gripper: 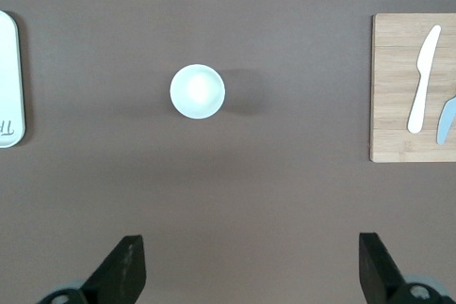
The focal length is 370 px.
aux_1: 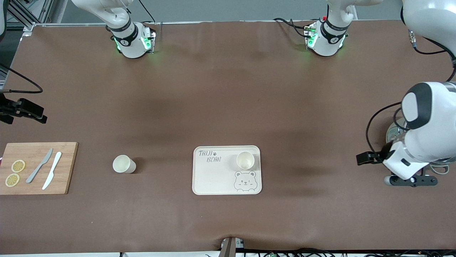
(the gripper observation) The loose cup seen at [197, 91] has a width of 3.0 in.
